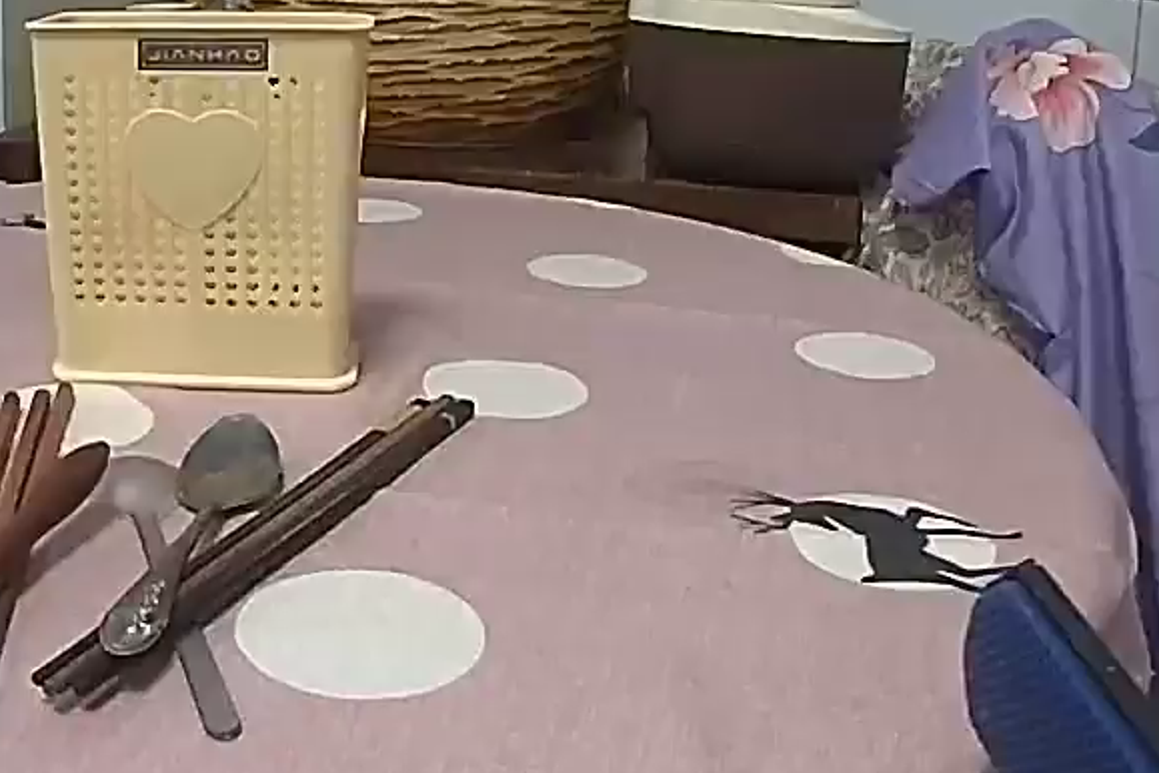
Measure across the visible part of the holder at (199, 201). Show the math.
Actual size ≈ 13.2 cm
Edges: (44, 190), (354, 203)
Size in the image = √((354 − 44)² + (203 − 190)²) = 310 px
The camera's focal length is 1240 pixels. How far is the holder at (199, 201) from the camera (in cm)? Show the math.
Distance = focal length × actual size ÷ size in the image = 1240 × 13.2 ÷ 310 = 52.8 cm
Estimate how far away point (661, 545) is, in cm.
39.9
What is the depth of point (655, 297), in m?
0.679
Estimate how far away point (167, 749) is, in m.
0.280
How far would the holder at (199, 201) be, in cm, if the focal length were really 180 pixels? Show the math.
Distance = focal length × actual size ÷ size in the image = 180 × 13.2 ÷ 310 = 7.7 cm
